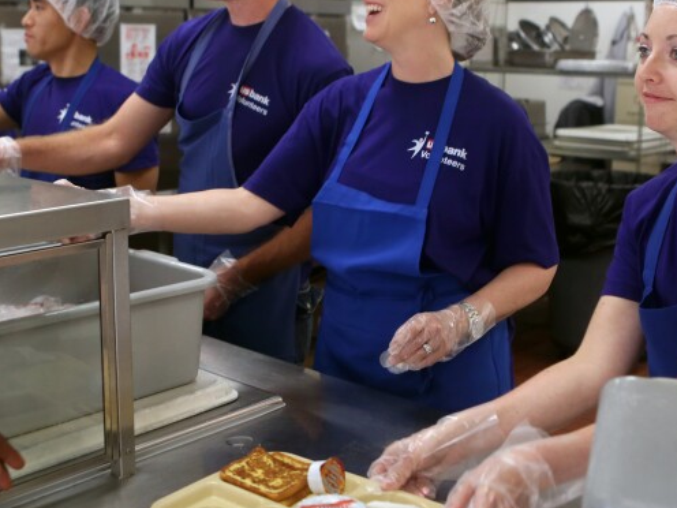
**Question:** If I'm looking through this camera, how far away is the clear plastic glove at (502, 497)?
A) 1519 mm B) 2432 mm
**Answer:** A

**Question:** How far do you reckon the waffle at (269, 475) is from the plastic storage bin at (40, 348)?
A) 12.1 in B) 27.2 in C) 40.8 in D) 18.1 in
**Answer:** A

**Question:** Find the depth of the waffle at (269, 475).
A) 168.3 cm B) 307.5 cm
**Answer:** A

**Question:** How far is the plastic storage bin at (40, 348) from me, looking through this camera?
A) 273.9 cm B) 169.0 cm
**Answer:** B

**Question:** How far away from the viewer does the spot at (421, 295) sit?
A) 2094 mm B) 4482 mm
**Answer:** A

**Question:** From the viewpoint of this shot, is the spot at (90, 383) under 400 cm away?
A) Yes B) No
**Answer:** A

